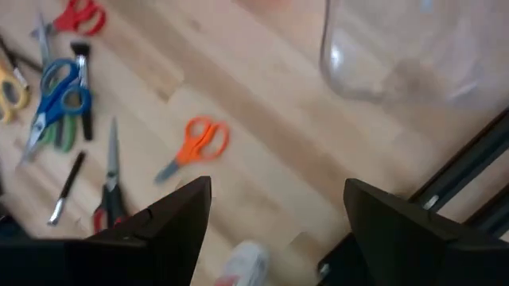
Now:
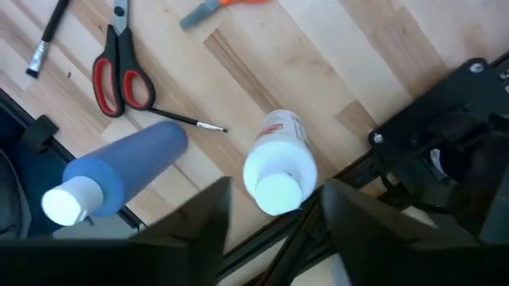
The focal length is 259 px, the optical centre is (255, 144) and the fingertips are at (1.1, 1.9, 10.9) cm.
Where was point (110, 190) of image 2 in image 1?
out of view
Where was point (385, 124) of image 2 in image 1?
[333, 250]
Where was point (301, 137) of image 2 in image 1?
out of view
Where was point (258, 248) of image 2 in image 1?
out of view
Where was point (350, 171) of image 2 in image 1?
out of view
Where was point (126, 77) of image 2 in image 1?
[116, 222]
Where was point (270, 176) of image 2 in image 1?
out of view
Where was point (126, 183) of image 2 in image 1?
out of view
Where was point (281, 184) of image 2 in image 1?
out of view
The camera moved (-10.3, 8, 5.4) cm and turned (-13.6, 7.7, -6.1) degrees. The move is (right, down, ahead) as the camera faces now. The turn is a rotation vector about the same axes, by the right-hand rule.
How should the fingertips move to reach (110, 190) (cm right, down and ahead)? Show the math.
In image 1: out of view, so can't triangulate
Depth: about 18.9 cm
Right of the camera = (x - centre x) * depth / focal length = (110 - 255) * 18.9 / 259 = -10.6 cm
Down from the camera = (y - centre y) * depth / focal length = (190 - 144) * 18.9 / 259 = 3.4 cm
Offset = (right, down, depth) - fingertips = (-10.6, 3.4, 18.9) - (1.1, 1.9, 10.9) = (-11.7, 1.5, 8.0) cm
Would closing now pinch that exact spot? no
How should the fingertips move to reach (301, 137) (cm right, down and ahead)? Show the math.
In image 1: out of view, so can't triangulate
Depth: about 19.6 cm
Right of the camera = (x - centre x) * depth / focal length = (301 - 255) * 19.6 / 259 = 3.5 cm
Down from the camera = (y - centre y) * depth / focal length = (137 - 144) * 19.6 / 259 = -0.5 cm
Offset = (right, down, depth) - fingertips = (3.5, -0.5, 19.6) - (1.1, 1.9, 10.9) = (2.4, -2.4, 8.7) cm
Would closing now pinch that exact spot? no
